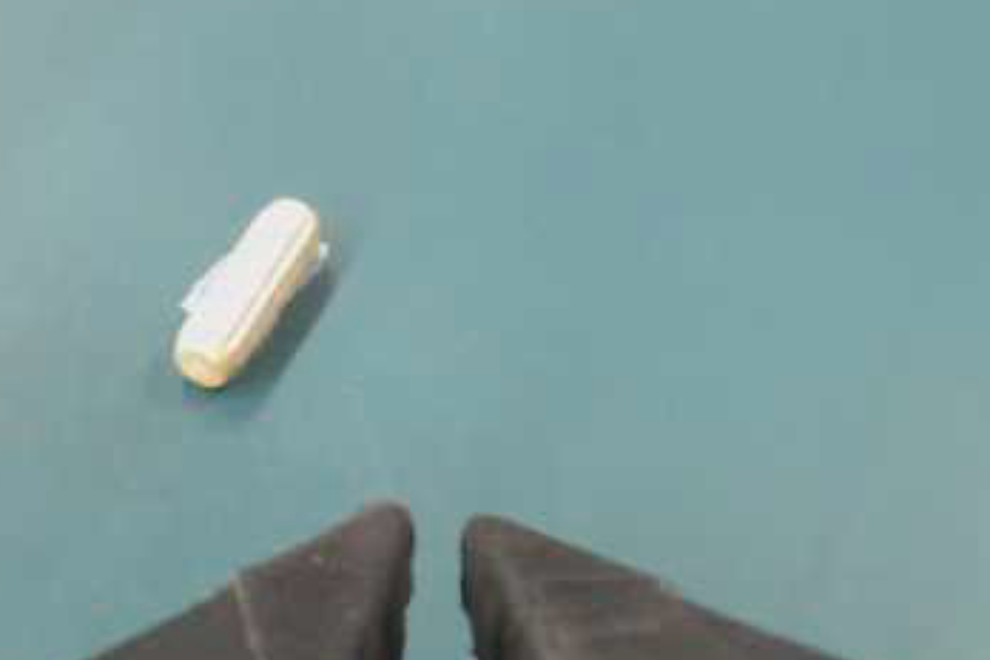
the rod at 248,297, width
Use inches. 0.4 in
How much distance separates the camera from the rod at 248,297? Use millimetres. 207 mm
